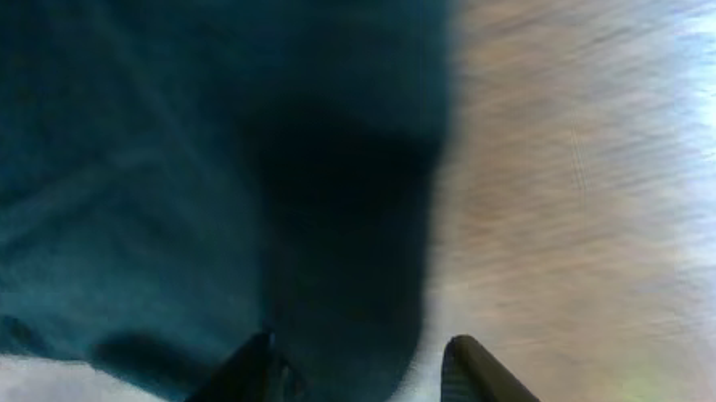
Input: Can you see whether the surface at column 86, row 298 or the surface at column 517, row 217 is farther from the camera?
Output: The surface at column 86, row 298
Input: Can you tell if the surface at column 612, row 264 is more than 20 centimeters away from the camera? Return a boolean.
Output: False
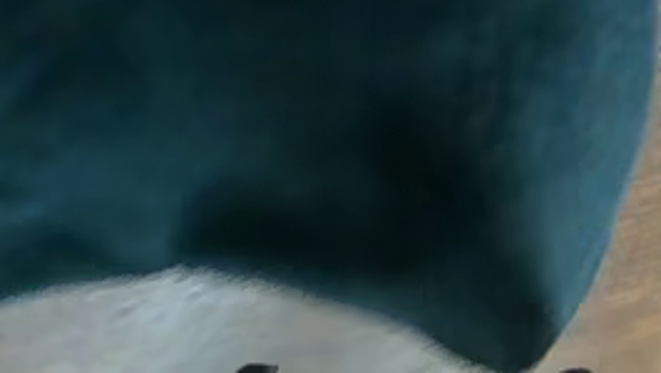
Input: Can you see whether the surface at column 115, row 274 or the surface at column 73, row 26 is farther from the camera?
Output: The surface at column 115, row 274
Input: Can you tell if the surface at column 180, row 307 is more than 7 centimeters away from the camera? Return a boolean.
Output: True
